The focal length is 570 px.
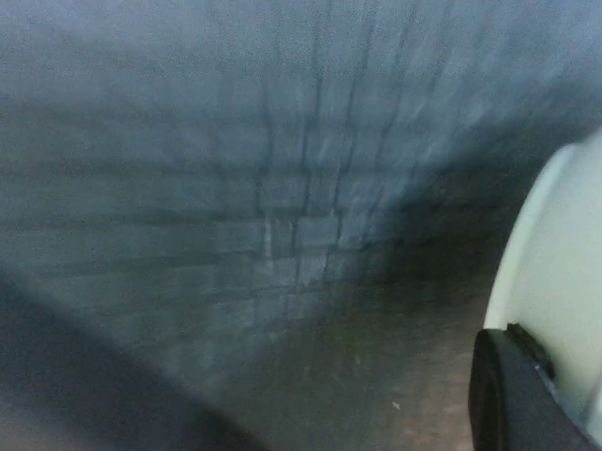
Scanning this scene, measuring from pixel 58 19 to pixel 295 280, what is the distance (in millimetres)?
81

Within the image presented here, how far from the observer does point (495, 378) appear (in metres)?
0.101

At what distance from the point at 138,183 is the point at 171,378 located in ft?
0.170

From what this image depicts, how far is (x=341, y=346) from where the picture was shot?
164 millimetres

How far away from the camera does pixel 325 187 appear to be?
0.464 ft

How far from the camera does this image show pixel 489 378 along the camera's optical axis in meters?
0.108

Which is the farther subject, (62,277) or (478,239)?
(478,239)

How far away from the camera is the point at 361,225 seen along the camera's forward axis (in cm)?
15.1

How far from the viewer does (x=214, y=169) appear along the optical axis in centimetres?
12.6

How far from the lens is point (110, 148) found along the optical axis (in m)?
0.115

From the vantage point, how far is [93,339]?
12.9 cm

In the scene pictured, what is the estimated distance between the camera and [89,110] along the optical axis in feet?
0.360

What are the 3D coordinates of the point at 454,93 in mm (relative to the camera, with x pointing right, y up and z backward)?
(39, 34, -144)

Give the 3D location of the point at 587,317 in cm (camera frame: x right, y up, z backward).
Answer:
(4.8, -1.6, -9.5)

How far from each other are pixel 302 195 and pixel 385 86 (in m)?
0.033

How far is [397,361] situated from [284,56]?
0.333ft

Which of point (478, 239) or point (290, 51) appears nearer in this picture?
point (290, 51)

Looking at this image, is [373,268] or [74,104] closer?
[74,104]

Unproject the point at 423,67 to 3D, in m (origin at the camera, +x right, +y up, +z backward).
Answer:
(0.030, 0.038, -0.136)

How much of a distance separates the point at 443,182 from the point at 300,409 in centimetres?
7.8
